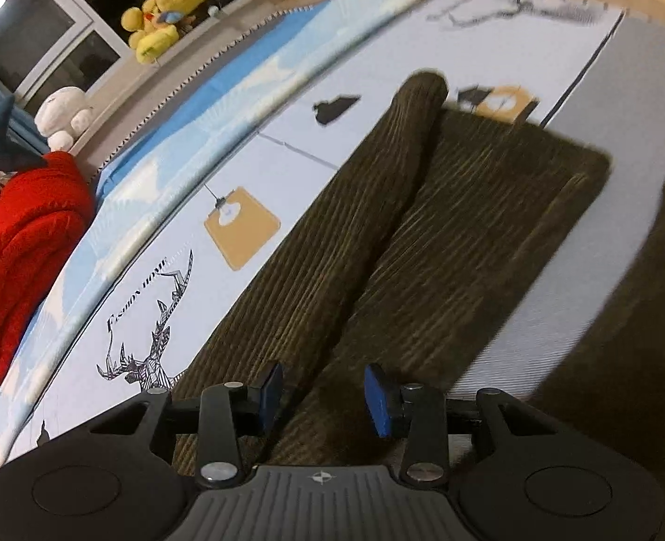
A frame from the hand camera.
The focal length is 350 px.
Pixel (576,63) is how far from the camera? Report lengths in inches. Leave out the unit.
8.7
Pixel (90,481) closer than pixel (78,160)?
yes
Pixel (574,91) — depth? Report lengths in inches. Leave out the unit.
8.2
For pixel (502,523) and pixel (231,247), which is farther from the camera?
pixel (231,247)
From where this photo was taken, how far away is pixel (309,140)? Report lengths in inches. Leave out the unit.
13.5
